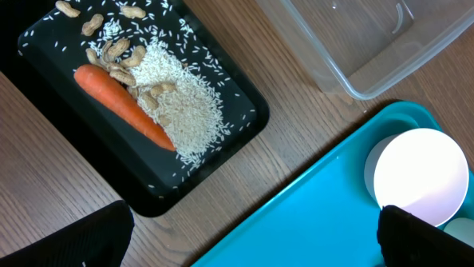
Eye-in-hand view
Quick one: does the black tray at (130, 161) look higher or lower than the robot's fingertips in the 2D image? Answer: In the 2D image, the black tray at (130, 161) appears higher than the robot's fingertips.
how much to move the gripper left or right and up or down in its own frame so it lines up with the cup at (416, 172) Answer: It's 20.7 centimetres to the right and 13.1 centimetres down in the gripper's frame.
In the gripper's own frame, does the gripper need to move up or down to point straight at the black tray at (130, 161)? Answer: Shift down.
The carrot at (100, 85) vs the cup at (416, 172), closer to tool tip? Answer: The carrot.
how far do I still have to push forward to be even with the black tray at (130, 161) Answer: 18.7 centimetres ahead.
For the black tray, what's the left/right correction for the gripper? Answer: Best guess: 15.1 centimetres to the left.
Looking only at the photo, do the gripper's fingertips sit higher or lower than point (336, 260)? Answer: The gripper's fingertips are higher in the photo.
